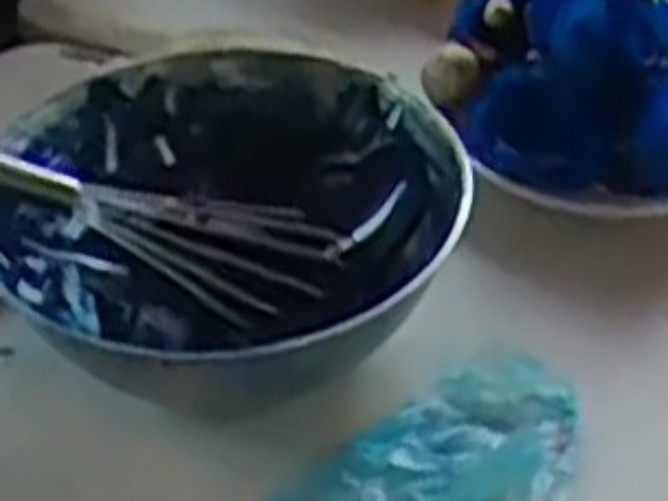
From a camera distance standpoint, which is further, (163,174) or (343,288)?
(163,174)

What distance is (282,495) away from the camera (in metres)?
0.690

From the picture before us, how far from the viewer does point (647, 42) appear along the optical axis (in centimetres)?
83.3

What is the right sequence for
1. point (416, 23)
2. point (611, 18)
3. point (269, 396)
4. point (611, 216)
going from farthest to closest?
point (416, 23) > point (611, 18) > point (611, 216) > point (269, 396)

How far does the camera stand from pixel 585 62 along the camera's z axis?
2.750ft

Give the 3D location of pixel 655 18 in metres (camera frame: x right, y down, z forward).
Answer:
(0.184, -0.133, 0.826)

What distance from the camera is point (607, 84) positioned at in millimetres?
833

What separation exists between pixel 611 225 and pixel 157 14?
20.16 inches

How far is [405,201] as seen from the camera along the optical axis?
790 millimetres

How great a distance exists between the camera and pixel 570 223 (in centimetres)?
77.3

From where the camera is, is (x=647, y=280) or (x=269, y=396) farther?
(x=647, y=280)

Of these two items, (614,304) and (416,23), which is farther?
(416,23)

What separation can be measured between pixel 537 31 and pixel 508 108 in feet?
0.274

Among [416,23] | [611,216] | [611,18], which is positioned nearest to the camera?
[611,216]

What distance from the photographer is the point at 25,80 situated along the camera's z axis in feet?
3.315

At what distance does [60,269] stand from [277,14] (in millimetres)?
380

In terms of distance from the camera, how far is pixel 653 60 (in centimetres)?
82.8

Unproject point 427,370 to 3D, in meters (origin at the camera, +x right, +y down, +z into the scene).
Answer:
(0.049, 0.063, 0.752)

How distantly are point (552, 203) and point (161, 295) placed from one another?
0.217m

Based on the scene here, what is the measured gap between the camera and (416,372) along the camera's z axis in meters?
0.750

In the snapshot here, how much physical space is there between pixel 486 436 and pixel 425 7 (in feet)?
1.253

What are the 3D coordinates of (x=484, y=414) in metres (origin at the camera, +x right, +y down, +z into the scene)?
(0.076, 0.083, 0.725)

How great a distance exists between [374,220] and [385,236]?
0.013m
